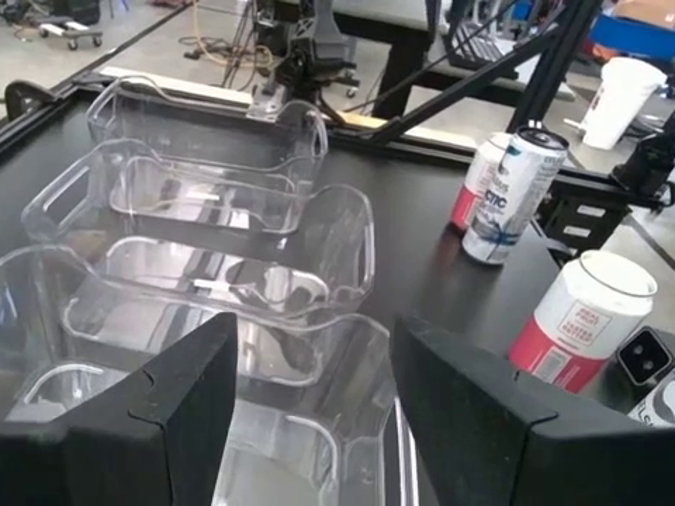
**Question:** distance from camera to the pink can at (596, 304), in centimetres?
**Answer:** About 33.5 cm.

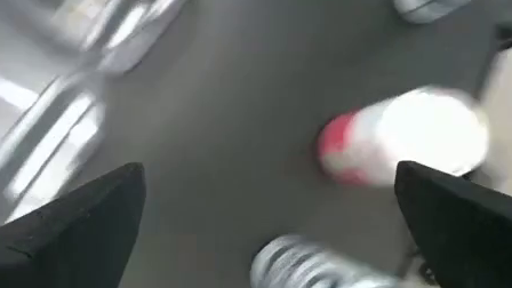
**Question:** distance from camera to the grey can, in centimetres?
**Answer:** About 20.3 cm.

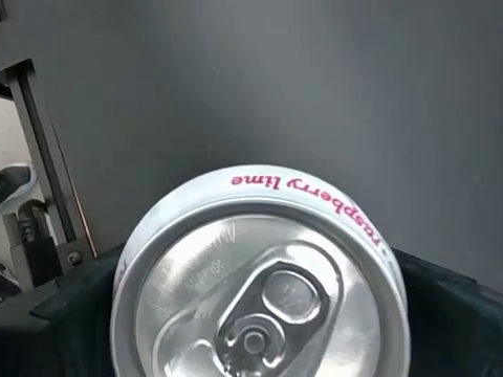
**Question:** distance from camera to the dark silver-rimmed can, in centimetres?
**Answer:** About 7.2 cm.

